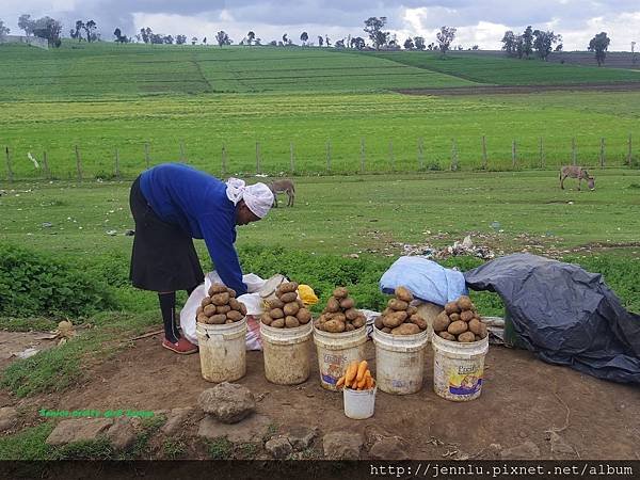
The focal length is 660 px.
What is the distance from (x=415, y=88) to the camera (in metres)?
75.4

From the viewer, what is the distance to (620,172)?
2598cm

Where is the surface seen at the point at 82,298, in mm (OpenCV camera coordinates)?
(-3474, 851, 9672)

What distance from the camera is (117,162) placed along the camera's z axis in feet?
88.5

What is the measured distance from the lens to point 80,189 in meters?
23.4

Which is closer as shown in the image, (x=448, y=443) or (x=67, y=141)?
(x=448, y=443)

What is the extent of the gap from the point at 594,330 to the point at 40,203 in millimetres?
17555

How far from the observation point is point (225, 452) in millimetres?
5141

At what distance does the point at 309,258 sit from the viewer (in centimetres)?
1173

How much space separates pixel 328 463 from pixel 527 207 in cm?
1461

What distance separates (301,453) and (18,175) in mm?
25013

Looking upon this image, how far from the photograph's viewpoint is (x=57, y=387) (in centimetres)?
642

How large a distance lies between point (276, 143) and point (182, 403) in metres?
30.9

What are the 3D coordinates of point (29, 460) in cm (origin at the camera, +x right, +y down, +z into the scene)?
(-230, 175, 524)

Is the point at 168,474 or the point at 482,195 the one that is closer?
the point at 168,474

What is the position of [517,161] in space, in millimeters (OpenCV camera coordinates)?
(8469, -3356, 28281)

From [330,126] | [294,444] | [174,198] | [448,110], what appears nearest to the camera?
[294,444]

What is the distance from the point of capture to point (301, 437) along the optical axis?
16.9ft

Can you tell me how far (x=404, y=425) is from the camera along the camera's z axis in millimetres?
5387

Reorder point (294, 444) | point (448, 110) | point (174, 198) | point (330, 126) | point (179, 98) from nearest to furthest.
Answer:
point (294, 444) < point (174, 198) < point (330, 126) < point (448, 110) < point (179, 98)

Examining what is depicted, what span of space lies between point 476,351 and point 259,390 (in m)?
1.98

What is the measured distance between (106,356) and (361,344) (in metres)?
2.80

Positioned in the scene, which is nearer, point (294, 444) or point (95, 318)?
point (294, 444)
